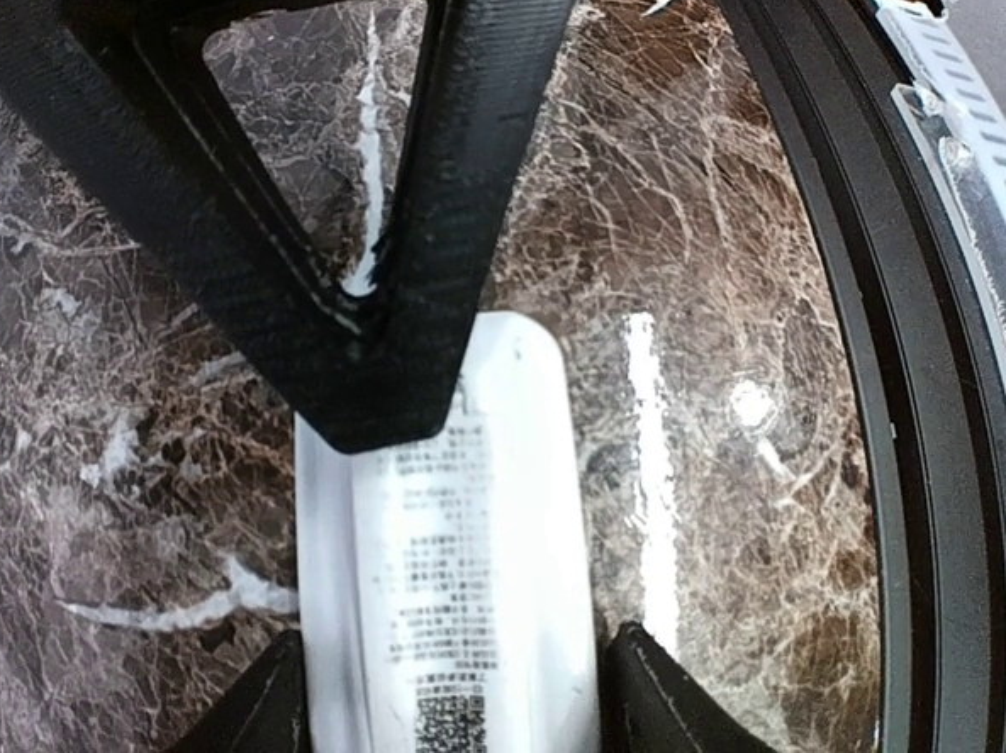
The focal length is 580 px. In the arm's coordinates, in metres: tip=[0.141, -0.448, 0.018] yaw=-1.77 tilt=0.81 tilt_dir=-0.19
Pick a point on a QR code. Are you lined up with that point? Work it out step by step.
QR code: pixel (450, 719)
Spot straight below the gripper: (462, 656)
Gap right in the picture ≈ -0.003 m
Gap up in the picture ≈ -0.008 m
Picture right, in the arm's axes = (cos(yaw), sin(yaw)) = (cos(-1.77), sin(-1.77)) = (-0.198, -0.980)
Picture up, in the arm's axes = (-sin(yaw), cos(yaw)) = (0.980, -0.198)
Move = gap right · picture right + gap up · picture up = -0.003 · (-0.198, -0.980) + (-0.008) · (0.980, -0.198) = (-0.007, 0.005) m
New position = tip + move = (0.141, -0.448) + (-0.007, 0.005) = (0.134, -0.443) m
Distance to move = √((-0.007)² + 0.005²) = 0.009 m
Lined up (within 0.02 m)? 0.009 < 0.02, so yes
